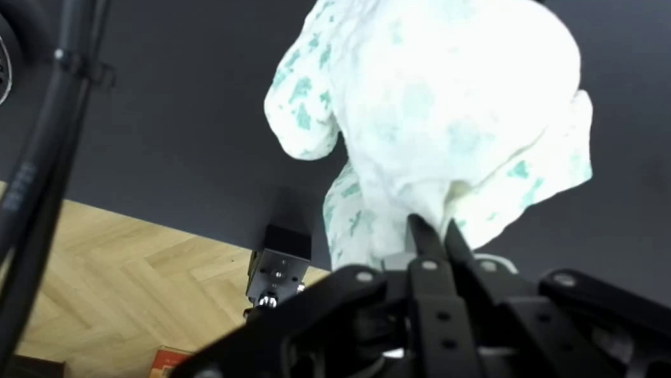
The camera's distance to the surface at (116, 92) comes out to 15 in.
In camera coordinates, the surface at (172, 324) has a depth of 62 in.
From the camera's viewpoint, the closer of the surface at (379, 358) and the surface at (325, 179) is the surface at (379, 358).
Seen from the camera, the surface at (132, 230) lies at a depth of 53 in.
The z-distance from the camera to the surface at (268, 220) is 17 in.
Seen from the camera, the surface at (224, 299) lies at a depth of 60 in.
